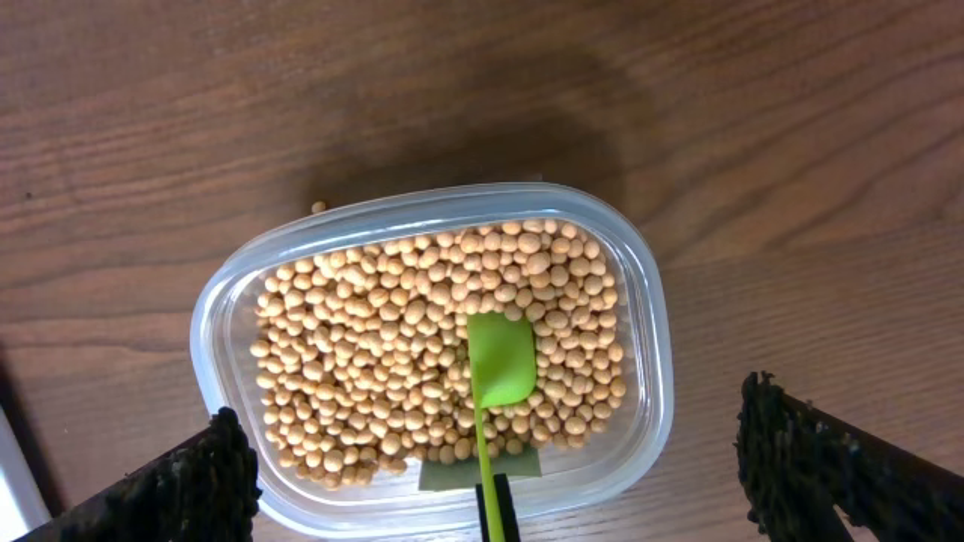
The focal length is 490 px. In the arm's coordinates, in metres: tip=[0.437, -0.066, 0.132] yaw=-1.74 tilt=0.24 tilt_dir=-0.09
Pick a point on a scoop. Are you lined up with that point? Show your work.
Scoop: at (500, 337)
Going straight down, the gripper lands at: (482, 324)
Error right in the picture ≈ 0.006 m
Error up in the picture ≈ -0.005 m
Picture right, in the arm's axes = (cos(yaw), sin(yaw)) = (cos(-1.74), sin(-1.74)) = (-0.168, -0.986)
Picture up, in the arm's axes = (-sin(yaw), cos(yaw)) = (0.986, -0.168)
Move = error right × picture right + error up × picture up = 0.006 × (-0.168, -0.986) + (-0.005) × (0.986, -0.168) = (-0.006, -0.005) m
Goal = tip + move = (0.437, -0.066) + (-0.006, -0.005) = (0.431, -0.071) m
Length of the move = √((-0.006)² + (-0.005)²) = 0.008 m
Lined up (within 0.02 m)? 0.008 < 0.02, so yes
